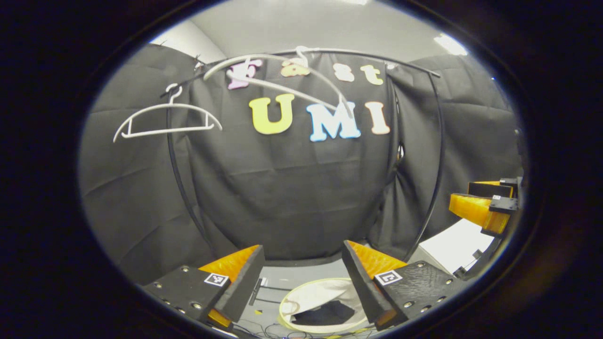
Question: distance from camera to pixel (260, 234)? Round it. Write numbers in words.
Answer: one hundred four centimetres

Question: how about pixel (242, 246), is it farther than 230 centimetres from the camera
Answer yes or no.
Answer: no

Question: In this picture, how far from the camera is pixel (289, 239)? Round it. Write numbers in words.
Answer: one hundred seven centimetres

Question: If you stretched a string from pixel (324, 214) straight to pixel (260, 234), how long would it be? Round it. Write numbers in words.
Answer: fifty-two centimetres

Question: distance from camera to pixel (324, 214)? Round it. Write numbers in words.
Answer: one hundred six centimetres

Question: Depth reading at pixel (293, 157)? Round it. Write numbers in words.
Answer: one hundred one centimetres

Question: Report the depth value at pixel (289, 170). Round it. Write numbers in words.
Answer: one hundred two centimetres

